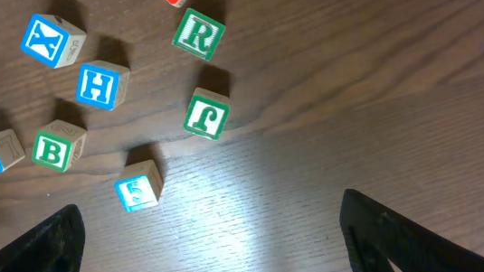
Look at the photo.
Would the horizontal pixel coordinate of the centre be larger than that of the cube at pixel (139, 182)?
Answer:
yes
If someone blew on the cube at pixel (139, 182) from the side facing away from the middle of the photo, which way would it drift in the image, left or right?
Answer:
right
